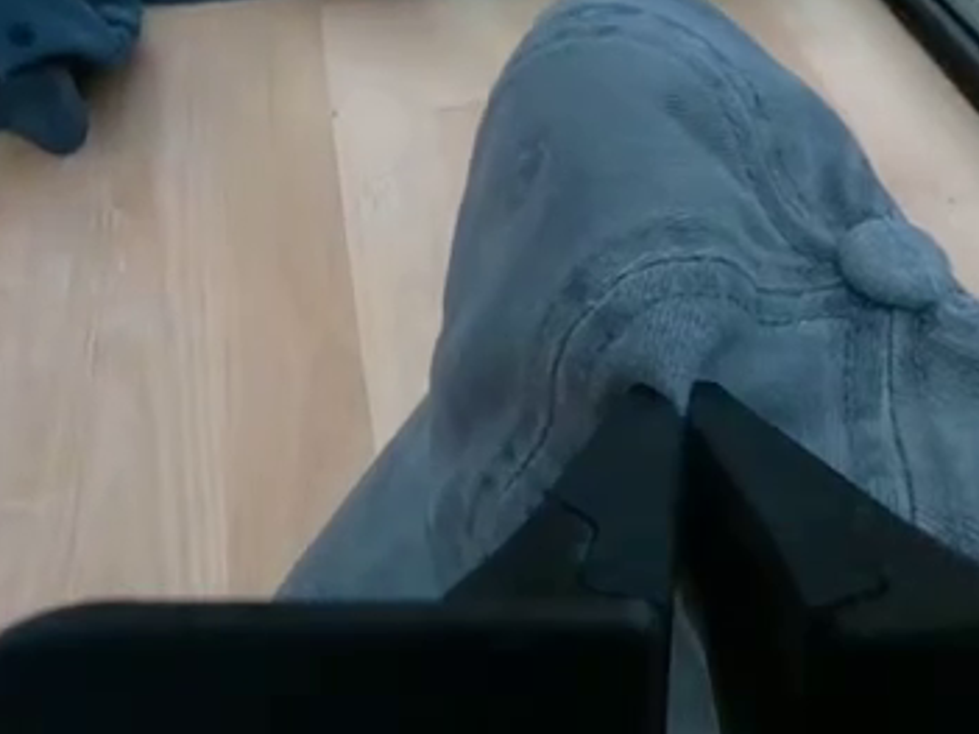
Were the wrist camera rolled upside down about its lens axis, would the top button at column 891, row 258 show up to the right or left of the grey hat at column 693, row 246? left
To shove the grey hat toward the middle of the image, which side of it do you press on, left or right? right
Does the top button at column 891, row 258 come before or after the image centre in a left-to-right scan? after
